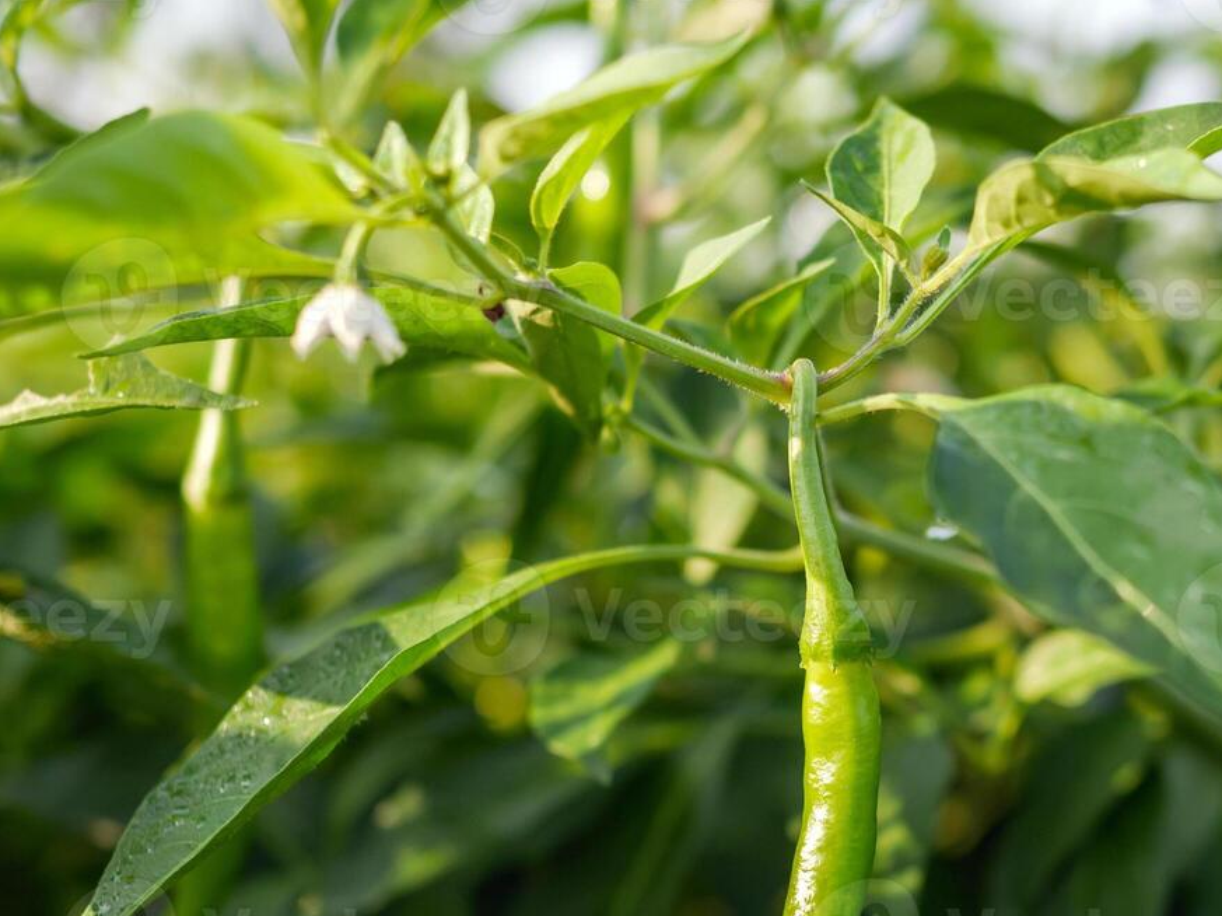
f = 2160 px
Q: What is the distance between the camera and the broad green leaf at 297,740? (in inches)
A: 11.1 inches.
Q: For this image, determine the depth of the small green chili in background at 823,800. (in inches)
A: 10.5 inches.
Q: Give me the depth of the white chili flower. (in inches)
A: 10.2 inches.
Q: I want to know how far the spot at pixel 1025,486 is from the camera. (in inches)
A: 10.4 inches.
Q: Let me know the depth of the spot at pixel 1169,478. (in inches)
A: 10.2 inches.
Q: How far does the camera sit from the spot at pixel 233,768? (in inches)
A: 11.3 inches.
